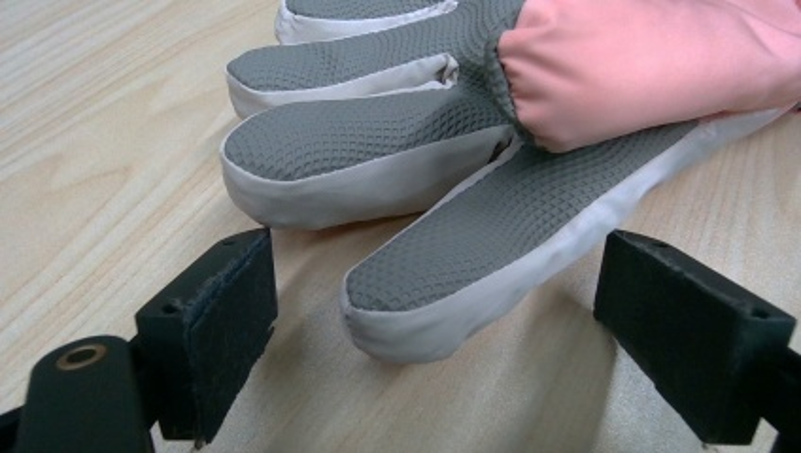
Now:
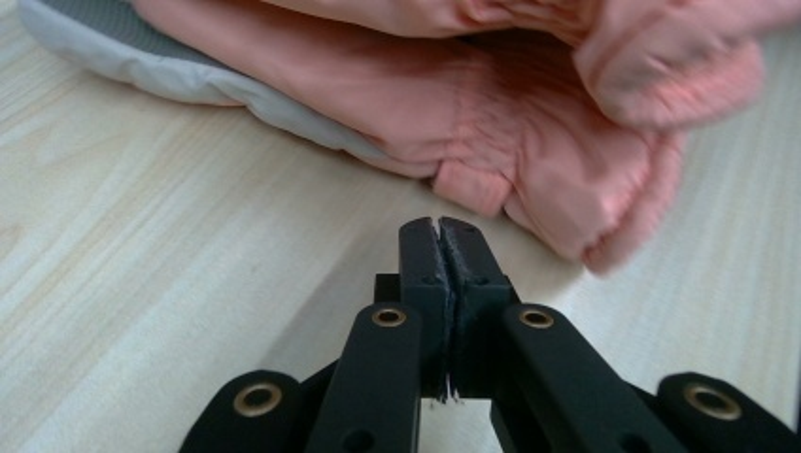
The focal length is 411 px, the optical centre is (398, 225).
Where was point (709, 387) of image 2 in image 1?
on the gripper
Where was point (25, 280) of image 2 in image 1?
[132, 216]
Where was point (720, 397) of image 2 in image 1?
on the gripper
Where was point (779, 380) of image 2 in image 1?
out of view
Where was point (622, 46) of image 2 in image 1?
moved
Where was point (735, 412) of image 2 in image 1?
on the gripper
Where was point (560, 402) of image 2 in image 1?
on the gripper
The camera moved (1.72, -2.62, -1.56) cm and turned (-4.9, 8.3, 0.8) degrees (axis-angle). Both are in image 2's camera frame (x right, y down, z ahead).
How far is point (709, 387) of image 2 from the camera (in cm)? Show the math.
Match in image 1: it moves with the camera, so can't triangulate
Estimated depth ≈ 5.7 cm
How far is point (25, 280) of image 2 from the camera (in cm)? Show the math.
Match in image 1: (132, 216)
Lens distortion: small
With the camera's turn undone = (132, 216) rotated by (4.9, -8.3, -0.8) degrees = (36, 182)
Disparity in y = 182 − 280 = -98 px
Pixels from centre = 182 − 225 = -43 px
Depth = (focal length × move down − pixels from centre × move ahead) / disparity = (411 × (-2.62) − (-43) × (-1.56)) / (-98) = (-1076.82 − 67.08) / (-98) = -1143.9 / (-98) = 11.7 cm
